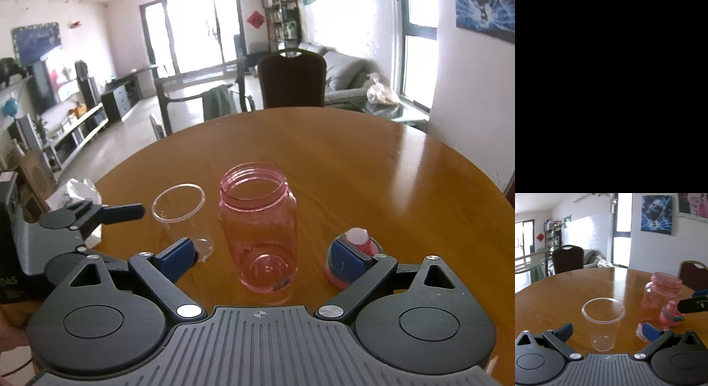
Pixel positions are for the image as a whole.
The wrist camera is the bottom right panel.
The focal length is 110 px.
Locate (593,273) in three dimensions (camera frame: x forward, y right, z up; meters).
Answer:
(0.674, -0.107, 0.100)

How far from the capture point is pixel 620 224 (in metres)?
1.933

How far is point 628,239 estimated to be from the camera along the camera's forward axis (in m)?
1.931

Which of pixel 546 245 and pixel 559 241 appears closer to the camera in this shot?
pixel 559 241

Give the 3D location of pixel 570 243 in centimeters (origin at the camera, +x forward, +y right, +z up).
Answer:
(330.7, -133.2, 153.0)

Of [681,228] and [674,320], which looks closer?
[674,320]

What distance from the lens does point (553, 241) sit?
12.669ft

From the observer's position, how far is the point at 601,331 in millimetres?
166

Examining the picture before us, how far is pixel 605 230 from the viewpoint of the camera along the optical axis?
7.077 feet

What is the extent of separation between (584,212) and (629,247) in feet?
5.761

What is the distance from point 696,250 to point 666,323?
1482 millimetres

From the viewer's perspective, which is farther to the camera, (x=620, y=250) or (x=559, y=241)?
(x=559, y=241)

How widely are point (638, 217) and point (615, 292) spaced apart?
1684mm

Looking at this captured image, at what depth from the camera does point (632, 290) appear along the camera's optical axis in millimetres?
483

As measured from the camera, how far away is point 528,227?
3.474m

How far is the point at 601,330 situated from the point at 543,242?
233.41 inches

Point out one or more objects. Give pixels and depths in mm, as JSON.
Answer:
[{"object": "blue poster", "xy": [657, 215], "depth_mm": 1290}]

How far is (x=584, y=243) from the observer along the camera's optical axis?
2.790m
